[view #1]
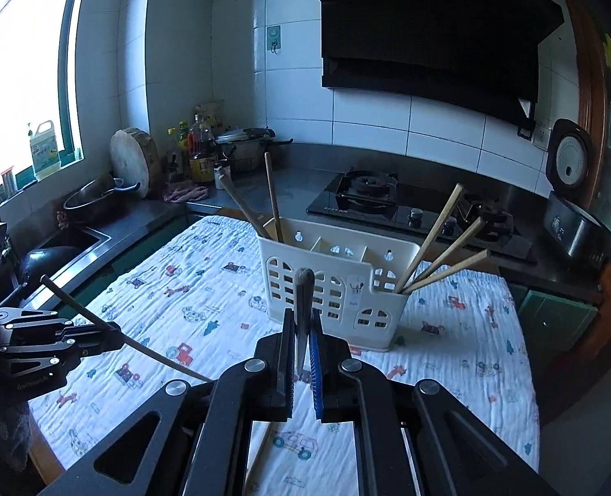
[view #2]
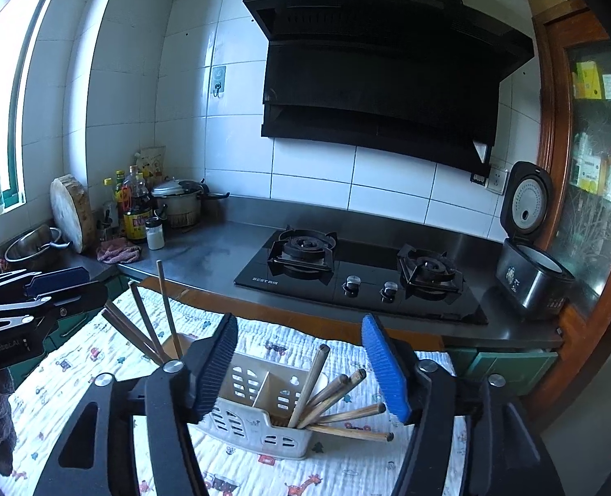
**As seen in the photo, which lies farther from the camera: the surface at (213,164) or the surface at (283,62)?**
That's the surface at (213,164).

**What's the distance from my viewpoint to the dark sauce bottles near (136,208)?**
The dark sauce bottles near (136,208) sits about 789 mm away.

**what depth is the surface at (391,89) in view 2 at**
The surface at (391,89) in view 2 sits about 719 mm away.

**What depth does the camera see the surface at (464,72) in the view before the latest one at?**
It's 623 mm away.

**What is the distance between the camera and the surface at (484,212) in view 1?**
That's 689 mm.

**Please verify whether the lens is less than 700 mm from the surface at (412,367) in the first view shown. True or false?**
True.

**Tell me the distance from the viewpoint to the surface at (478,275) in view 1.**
It's 457 mm away.

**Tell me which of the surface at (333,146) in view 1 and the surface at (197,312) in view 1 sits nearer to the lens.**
Going with the surface at (197,312) in view 1.

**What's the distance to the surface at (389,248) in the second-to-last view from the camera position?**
306 mm from the camera.

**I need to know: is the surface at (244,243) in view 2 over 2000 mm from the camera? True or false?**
False.

